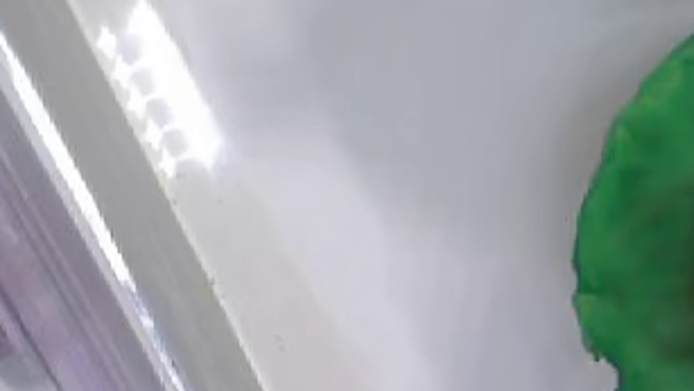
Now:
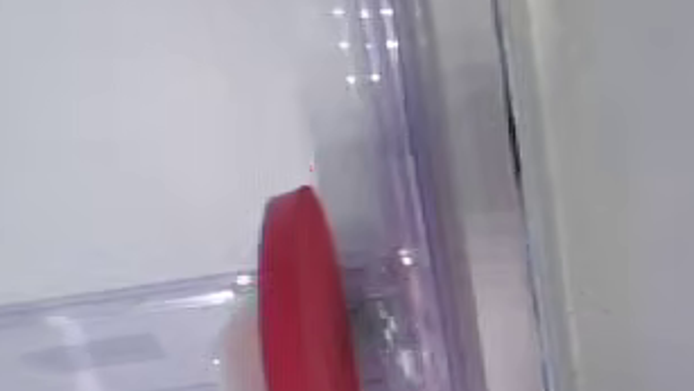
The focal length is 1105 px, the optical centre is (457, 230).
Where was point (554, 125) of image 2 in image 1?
[77, 9]
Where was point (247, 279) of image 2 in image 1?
out of view
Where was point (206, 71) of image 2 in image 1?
out of view
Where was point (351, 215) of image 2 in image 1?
out of view
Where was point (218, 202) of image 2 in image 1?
out of view
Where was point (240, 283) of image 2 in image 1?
out of view
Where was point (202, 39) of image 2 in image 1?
out of view
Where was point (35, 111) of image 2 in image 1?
out of view
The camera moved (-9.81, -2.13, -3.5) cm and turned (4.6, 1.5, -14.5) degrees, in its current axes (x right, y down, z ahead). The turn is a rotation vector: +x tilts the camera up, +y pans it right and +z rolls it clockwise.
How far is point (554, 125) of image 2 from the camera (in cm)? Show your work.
Same point in image 1: (77, 9)
Lens distortion: small
With the camera's turn undone = (77, 9) rotated by (-4.6, -1.5, 14.5) degrees = (107, 7)
Shift in x = 107 - 554 = -447 px
Pixels from centre = 107 - 457 = -350 px
Depth = (focal length * move right - pixels from centre * move ahead) / shift = (1105 * (-9.81) - (-350) * (-3.5)) / (-447) = (-10840.05 - 1225) / (-447) = -12065.05 / (-447) = 27.0 cm
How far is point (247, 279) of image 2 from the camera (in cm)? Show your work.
Same point in image 1: out of view, so can't triangulate
Estimated depth ~ 27.8 cm
